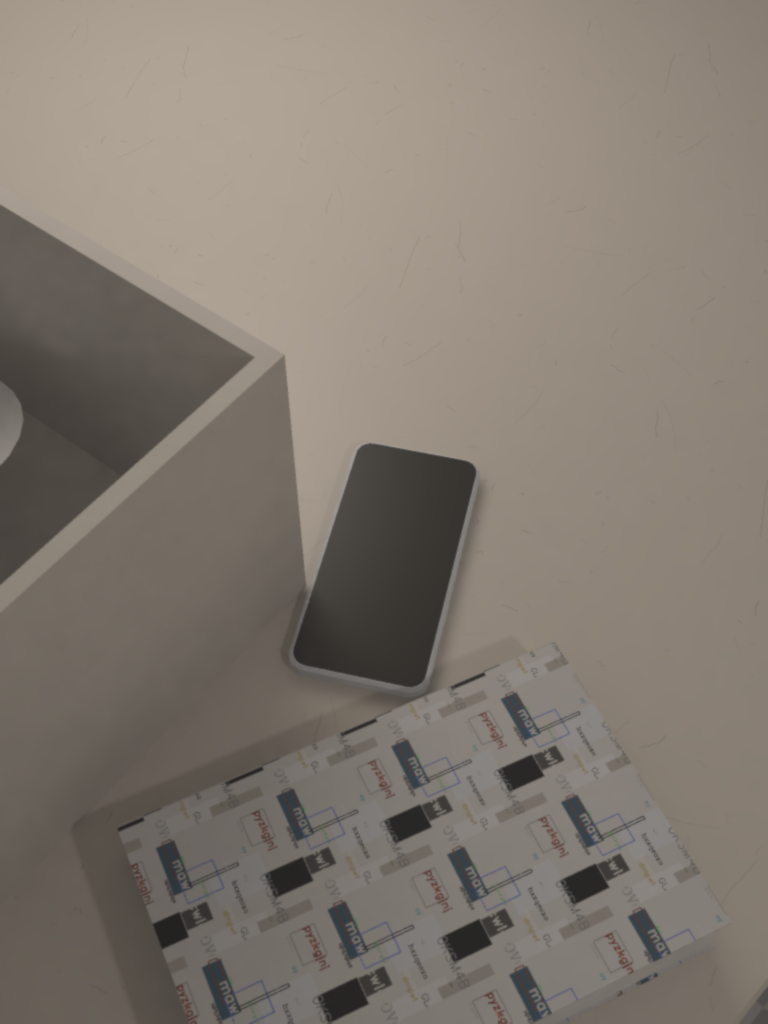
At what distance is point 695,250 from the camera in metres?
0.798

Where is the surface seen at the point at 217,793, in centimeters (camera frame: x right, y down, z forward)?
(-7.1, 12.0, 55.9)

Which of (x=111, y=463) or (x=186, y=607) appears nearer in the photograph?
(x=186, y=607)

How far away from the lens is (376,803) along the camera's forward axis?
55.6cm

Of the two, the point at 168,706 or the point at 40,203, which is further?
the point at 40,203

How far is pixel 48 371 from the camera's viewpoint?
662 mm

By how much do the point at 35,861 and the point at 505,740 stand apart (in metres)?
0.211

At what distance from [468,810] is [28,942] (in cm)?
19.4

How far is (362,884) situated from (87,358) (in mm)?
274

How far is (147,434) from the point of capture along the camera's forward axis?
636 millimetres

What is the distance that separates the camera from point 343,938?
1.715 feet

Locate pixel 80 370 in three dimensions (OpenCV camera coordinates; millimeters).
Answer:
(-147, -69, 636)

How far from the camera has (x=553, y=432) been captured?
71.5 centimetres

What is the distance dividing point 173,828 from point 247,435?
168 mm

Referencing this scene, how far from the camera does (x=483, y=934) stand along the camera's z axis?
523 millimetres

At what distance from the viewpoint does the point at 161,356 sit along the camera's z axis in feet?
1.871

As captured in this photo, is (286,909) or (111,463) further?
(111,463)
